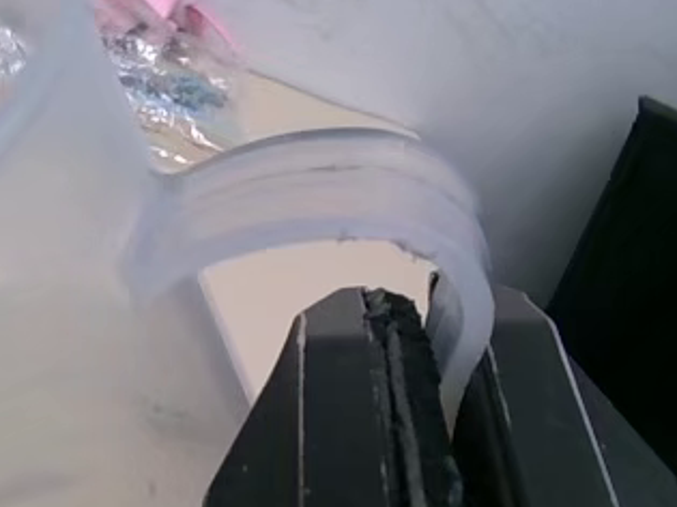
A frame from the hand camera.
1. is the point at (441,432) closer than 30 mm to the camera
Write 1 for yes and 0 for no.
0
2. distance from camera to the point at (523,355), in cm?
about 6.9 cm
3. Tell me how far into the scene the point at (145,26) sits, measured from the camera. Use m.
about 0.591 m
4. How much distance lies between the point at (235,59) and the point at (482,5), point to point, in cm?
about 19.1 cm
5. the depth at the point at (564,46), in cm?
about 69.7 cm
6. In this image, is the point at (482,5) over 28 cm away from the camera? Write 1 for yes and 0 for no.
1
